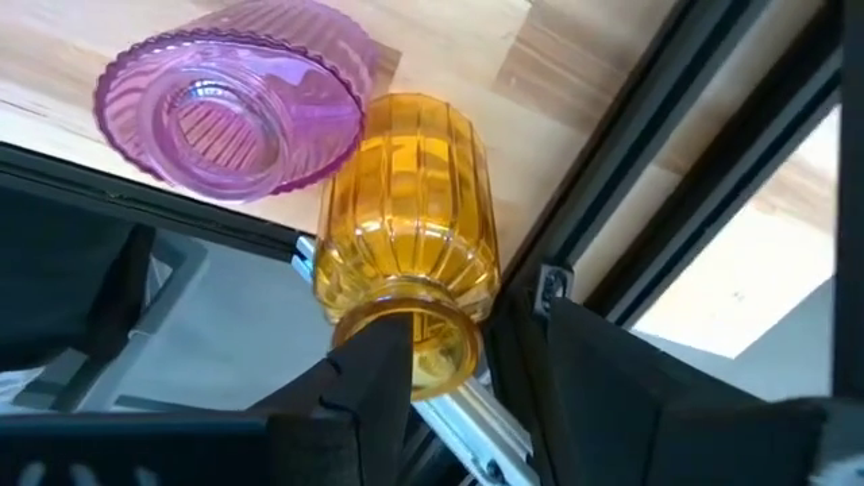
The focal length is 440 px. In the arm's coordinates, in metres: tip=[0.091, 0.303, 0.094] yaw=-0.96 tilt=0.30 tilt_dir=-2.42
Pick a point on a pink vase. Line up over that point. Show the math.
Pink vase: pixel (231, 115)
Where the gripper would land: (477, 286)
Gap right in the image ≈ -0.063 m
Gap up in the image ≈ 0.039 m
Image right, in the arm's axes = (cos(yaw), sin(yaw)) = (cos(-0.96), sin(-0.96)) = (0.574, -0.819)
Image up, in the arm's axes = (-sin(yaw), cos(yaw)) = (0.819, 0.574)
Move = gap right × image right + gap up × image up = -0.063 × (0.574, -0.819) + 0.039 × (0.819, 0.574) = (-0.004, 0.074) m
New position = tip + move = (0.091, 0.303) + (-0.004, 0.074) = (0.087, 0.377) m
Distance to move = √((-0.004)² + 0.074²) = 0.074 m
Lined up before the move (within 0.02 m)? 0.074 ≥ 0.02, so no
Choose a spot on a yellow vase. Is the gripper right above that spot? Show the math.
Yellow vase: pixel (404, 215)
Where the gripper would land: (477, 286)
Gap right in the image ≈ -0.020 m
Gap up in the image ≈ 0.017 m
Image right, in the arm's axes = (cos(yaw), sin(yaw)) = (cos(-0.96), sin(-0.96)) = (0.574, -0.819)
Image up, in the arm's axes = (-sin(yaw), cos(yaw)) = (0.819, 0.574)
Move = gap right × image right + gap up × image up = -0.020 × (0.574, -0.819) + 0.017 × (0.819, 0.574) = (0.002, 0.026) m
New position = tip + move = (0.091, 0.303) + (0.002, 0.026) = (0.093, 0.329) m
Distance to move = √(0.002² + 0.026²) = 0.026 m
Lined up (within 0.02 m)? 0.026 ≥ 0.02, so no
